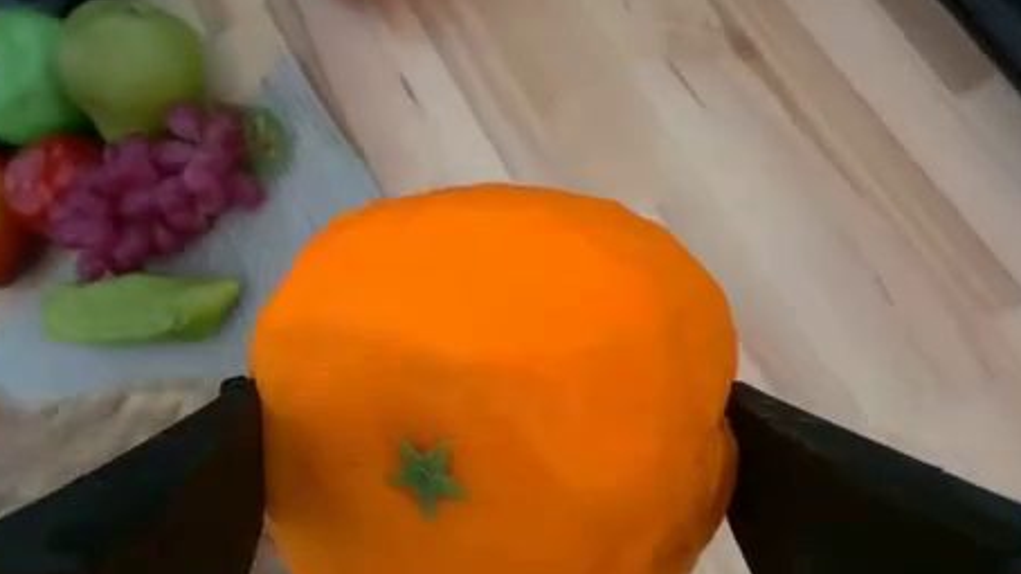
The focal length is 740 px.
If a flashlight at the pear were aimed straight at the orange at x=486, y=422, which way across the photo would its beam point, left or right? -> Right.
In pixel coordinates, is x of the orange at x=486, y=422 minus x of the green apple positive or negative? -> Positive.
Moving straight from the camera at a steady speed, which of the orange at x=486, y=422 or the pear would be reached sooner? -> The orange.
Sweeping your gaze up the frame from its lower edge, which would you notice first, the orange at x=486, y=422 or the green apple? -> The orange.
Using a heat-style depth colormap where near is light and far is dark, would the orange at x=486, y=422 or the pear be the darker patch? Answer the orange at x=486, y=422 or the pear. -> The pear.
